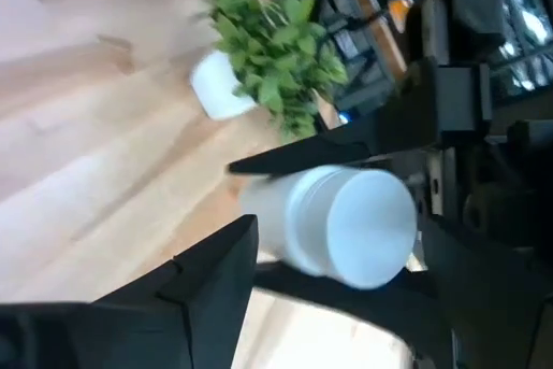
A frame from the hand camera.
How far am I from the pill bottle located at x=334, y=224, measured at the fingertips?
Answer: About 0.7 cm.
